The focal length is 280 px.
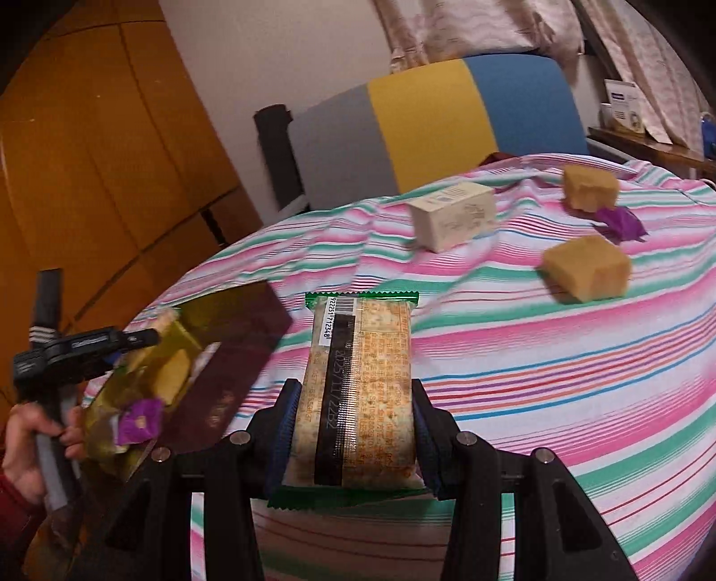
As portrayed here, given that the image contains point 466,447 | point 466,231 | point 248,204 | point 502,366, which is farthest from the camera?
point 248,204

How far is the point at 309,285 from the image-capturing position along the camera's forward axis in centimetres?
33.4

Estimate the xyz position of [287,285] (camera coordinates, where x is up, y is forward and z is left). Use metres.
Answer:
(0.035, 0.358, 0.084)

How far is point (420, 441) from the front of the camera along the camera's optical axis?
0.280ft

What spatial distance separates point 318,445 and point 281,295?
28.1 centimetres

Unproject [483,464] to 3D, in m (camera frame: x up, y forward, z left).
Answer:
(-0.043, 0.062, -0.037)

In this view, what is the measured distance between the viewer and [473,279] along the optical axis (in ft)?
0.710

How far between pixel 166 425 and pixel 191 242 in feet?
3.744

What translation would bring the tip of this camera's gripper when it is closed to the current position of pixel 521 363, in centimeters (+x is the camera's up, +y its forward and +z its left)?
(0.4, 1.9, -10.7)

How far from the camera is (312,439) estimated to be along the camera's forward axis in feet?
0.300

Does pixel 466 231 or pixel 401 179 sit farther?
pixel 401 179

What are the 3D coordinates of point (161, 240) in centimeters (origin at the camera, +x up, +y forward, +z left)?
(29.5, 90.5, 78.0)

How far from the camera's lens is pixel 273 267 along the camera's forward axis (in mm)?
455

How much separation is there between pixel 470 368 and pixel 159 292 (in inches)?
43.87

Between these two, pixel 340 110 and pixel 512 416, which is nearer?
pixel 512 416

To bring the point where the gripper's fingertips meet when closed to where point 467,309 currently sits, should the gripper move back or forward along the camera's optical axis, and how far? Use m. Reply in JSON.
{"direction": "forward", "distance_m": 0.072}

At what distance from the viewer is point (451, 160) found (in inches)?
30.30

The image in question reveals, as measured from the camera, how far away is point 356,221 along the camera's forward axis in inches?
17.49

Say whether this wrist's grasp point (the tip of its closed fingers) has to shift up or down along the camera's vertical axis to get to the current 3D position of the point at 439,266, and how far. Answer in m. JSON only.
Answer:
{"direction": "up", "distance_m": 0.078}

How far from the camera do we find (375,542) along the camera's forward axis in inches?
3.88

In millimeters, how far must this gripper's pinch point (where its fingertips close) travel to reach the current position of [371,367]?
24

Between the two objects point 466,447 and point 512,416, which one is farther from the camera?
point 512,416

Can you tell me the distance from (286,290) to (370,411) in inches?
10.87

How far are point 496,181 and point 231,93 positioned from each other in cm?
142.1

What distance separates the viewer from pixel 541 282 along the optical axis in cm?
19.4

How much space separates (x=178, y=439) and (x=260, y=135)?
130.7 cm

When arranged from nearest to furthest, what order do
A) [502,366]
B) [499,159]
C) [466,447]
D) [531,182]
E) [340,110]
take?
[466,447] < [502,366] < [531,182] < [499,159] < [340,110]
